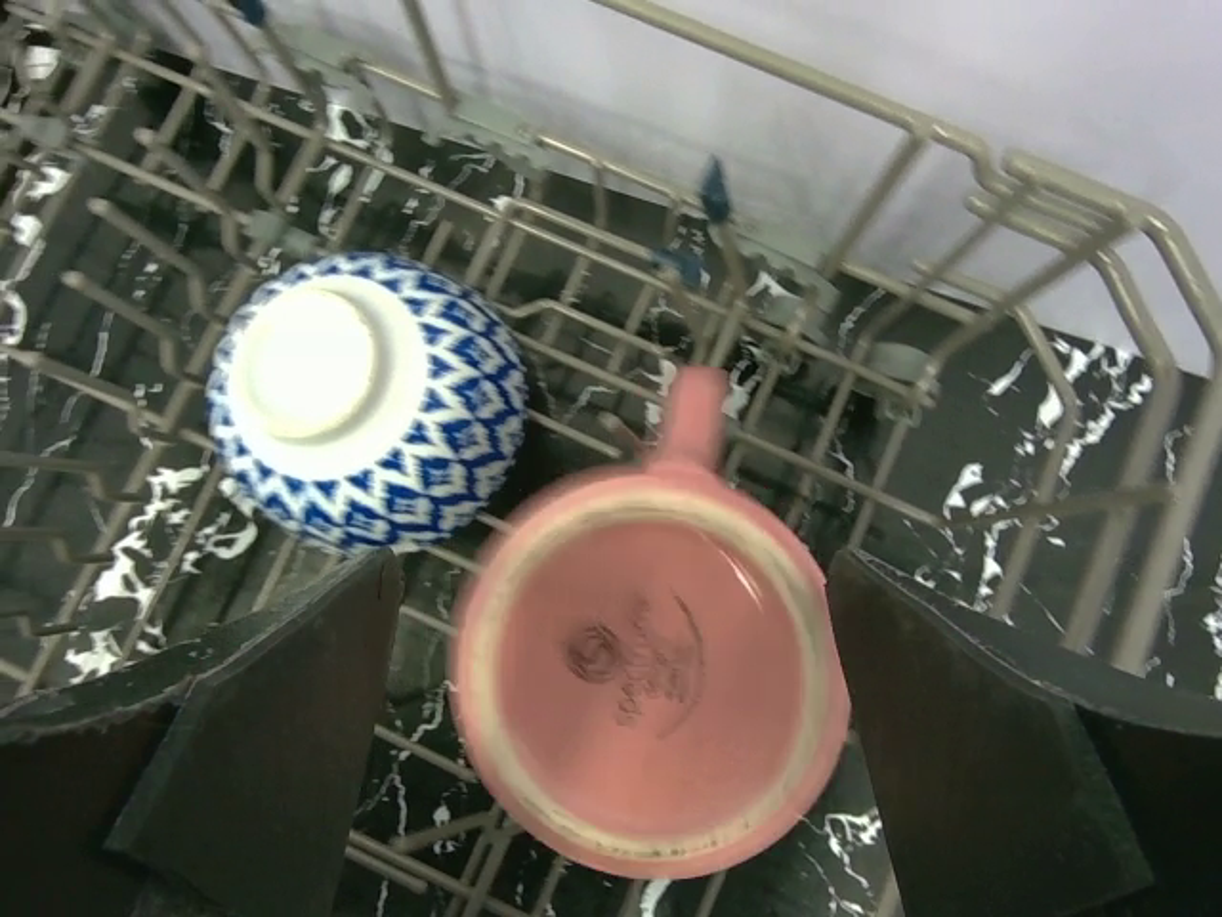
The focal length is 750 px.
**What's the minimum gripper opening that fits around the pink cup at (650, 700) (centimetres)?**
Probably around 8.4 centimetres.

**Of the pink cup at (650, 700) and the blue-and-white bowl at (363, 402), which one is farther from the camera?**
It would be the blue-and-white bowl.

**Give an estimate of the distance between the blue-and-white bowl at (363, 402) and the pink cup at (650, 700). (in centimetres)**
Approximately 13.4 centimetres.

